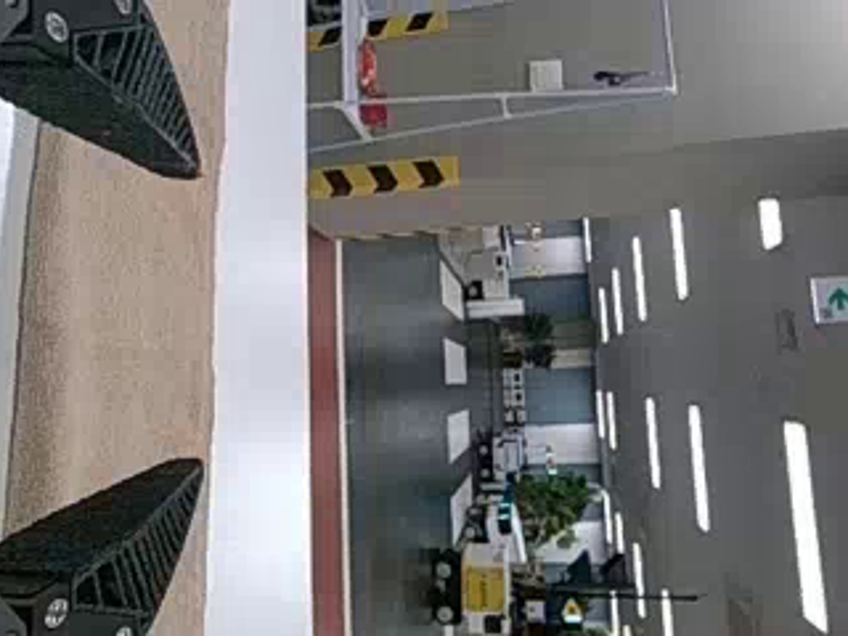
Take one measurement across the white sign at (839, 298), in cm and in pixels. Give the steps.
Actual size: about 21.8 cm
Opposite edges: (838, 276), (841, 321)
Size in pixels = sqrt((841 - 838)^2 + (321 - 276)^2) = 45 px
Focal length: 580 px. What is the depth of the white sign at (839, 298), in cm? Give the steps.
Distance = focal length * actual size / size in pixels = 580 * 21.8 / 45 = 281.0 cm
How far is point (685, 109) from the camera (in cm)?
208.4
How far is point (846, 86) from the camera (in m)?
1.976
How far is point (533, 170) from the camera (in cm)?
224.2
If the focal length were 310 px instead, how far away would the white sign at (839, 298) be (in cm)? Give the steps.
Distance = focal length * actual size / size in pixels = 310 * 21.8 / 45 = 150.2 cm
